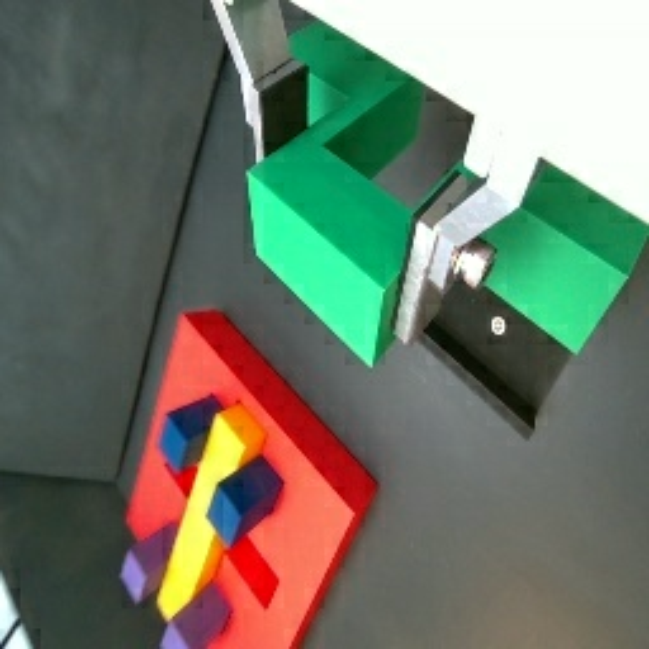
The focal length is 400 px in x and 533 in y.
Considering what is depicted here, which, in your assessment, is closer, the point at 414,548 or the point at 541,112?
the point at 541,112

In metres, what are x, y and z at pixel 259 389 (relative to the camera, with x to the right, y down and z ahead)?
(-0.055, 0.045, 0.384)

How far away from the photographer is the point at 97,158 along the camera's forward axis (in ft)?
1.40

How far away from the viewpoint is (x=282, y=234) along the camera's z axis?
150mm

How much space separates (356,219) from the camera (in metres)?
0.14

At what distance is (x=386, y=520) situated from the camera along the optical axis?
36.7 centimetres

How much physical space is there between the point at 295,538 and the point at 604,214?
11.91 inches

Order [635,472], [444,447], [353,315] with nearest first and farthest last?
[353,315] → [635,472] → [444,447]

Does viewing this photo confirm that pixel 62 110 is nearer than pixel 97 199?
Yes

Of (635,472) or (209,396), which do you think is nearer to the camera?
(635,472)

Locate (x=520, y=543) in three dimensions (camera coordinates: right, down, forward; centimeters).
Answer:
(16.0, 12.7, 30.8)

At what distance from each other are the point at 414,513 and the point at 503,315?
0.15 metres

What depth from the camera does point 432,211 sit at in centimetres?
11.2

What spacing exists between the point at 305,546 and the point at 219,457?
9.7cm

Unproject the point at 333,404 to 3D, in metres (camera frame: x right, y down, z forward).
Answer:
(0.016, 0.056, 0.388)

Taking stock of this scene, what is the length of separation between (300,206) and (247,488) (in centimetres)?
24.2

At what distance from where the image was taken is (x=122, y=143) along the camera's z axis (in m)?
0.43

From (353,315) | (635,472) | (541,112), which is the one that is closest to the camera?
(541,112)

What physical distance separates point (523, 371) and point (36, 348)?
1.762 ft

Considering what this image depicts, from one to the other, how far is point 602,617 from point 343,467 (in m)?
0.21

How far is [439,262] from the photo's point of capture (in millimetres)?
112

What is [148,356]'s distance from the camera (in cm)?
53.2

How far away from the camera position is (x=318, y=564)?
345mm
